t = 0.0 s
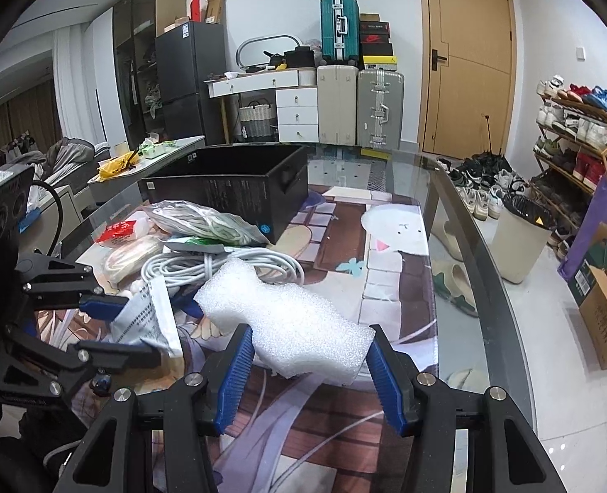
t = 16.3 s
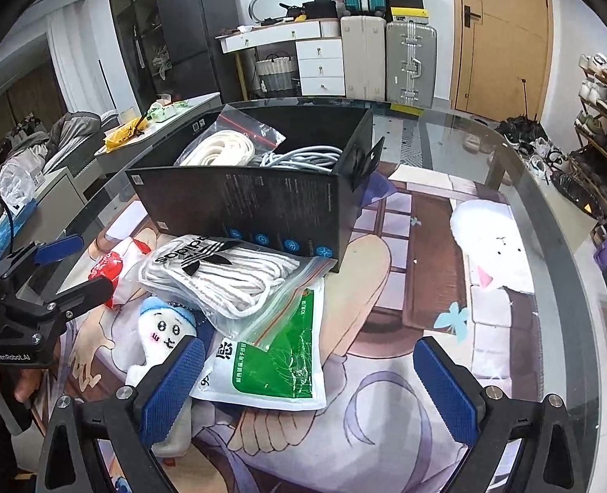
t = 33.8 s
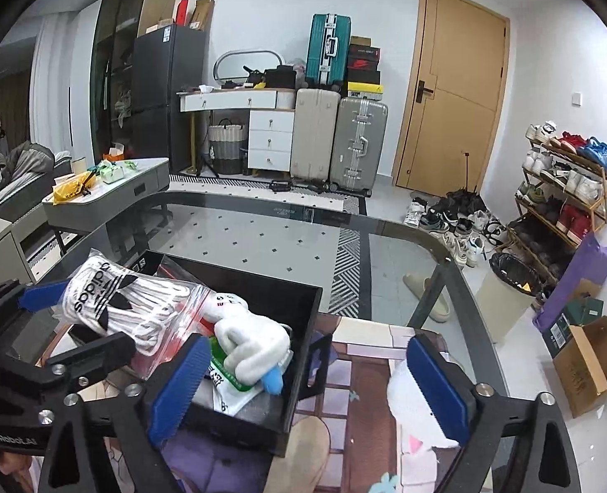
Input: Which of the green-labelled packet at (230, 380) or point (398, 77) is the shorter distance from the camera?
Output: The green-labelled packet at (230, 380).
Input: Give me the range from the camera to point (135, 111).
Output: 1747 millimetres.
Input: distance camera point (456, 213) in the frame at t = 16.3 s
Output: 198 millimetres.
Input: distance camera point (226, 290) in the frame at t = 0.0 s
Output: 126 millimetres.
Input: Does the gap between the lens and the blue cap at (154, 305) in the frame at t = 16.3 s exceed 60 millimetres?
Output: Yes.
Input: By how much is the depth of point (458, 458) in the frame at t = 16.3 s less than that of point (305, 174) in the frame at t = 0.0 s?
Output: 242 millimetres.
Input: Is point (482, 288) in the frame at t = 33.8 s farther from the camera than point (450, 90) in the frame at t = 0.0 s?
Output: No.
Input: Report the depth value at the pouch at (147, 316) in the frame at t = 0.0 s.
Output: 130 millimetres.
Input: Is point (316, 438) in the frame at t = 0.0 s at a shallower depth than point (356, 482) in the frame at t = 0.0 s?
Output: No.
